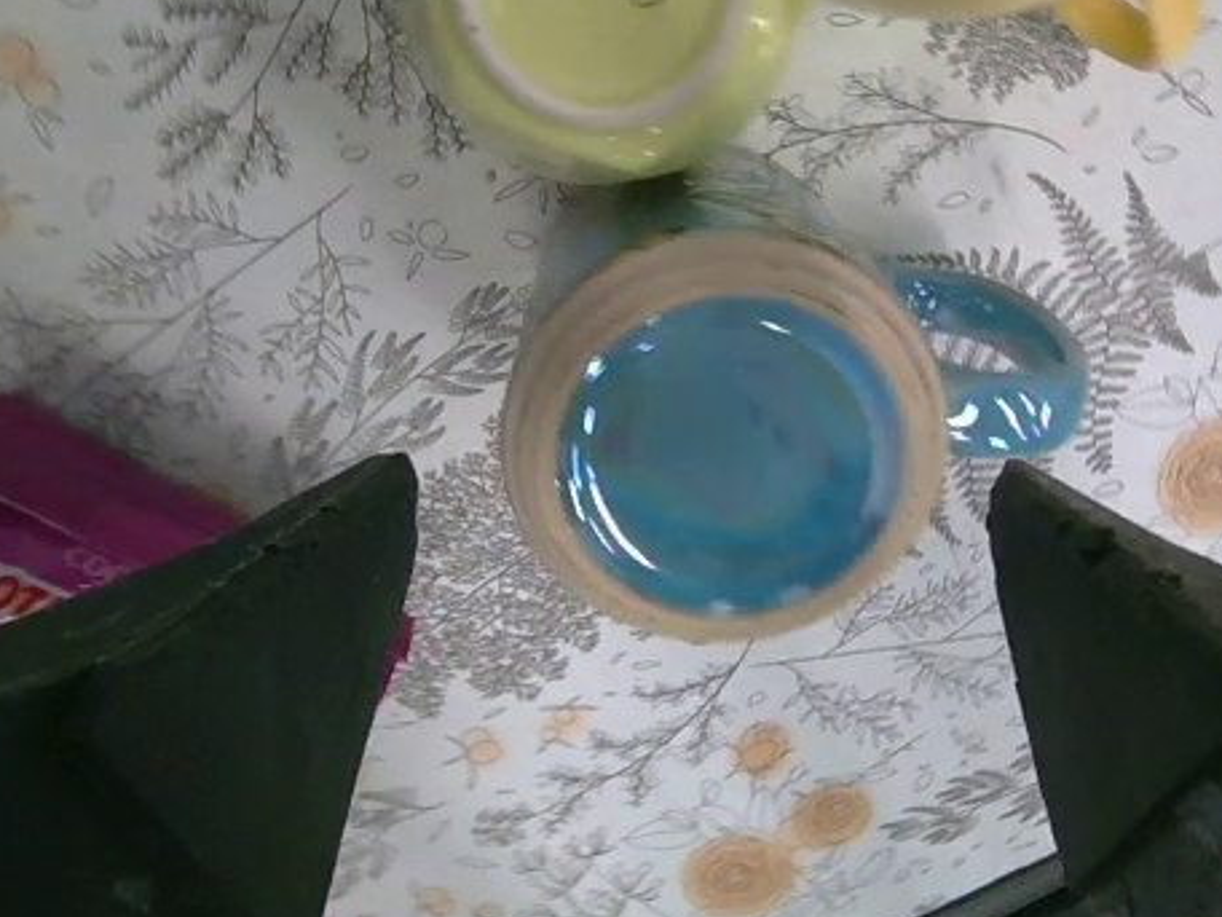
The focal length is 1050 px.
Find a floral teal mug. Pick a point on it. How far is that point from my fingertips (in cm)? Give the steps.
Where the fingertips would meet: pixel (695, 475), depth ≈ 14.9 cm
Floral teal mug: pixel (738, 422), depth ≈ 18.5 cm
Forward = object depth - fingertip depth = 18.5 - 14.9 = 3.6 cm
Right of the fingertips ≈ 0.7 cm
Down from the fingertips ≈ -0.5 cm
Straight-line distance = sqrt(forward^2 + right^2 + down^2) = sqrt(3.6^2 + 0.7^2 + (-0.5)^2) = 3.7 cm
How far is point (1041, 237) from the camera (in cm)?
30.0
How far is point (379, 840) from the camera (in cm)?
35.5
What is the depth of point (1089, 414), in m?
0.32
